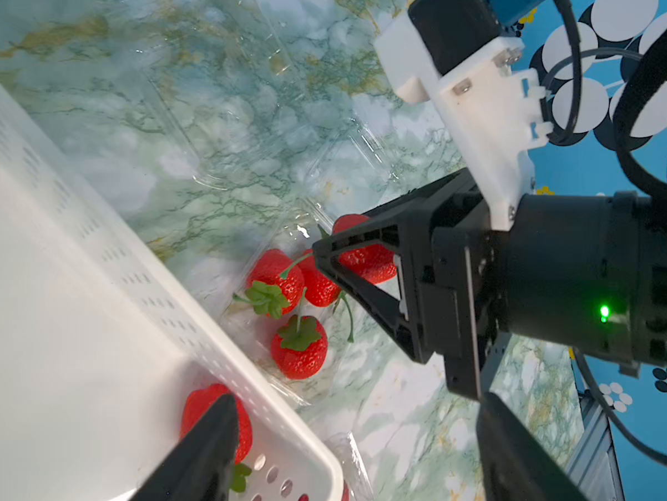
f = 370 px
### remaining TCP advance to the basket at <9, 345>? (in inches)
2.8 inches

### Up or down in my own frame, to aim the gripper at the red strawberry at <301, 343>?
down

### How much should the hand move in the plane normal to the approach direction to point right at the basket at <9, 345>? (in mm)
168 millimeters left / 53 millimeters down

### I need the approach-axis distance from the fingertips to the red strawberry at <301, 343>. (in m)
0.130 meters

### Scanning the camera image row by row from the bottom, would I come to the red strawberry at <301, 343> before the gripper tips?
no

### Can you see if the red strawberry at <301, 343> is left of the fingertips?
yes

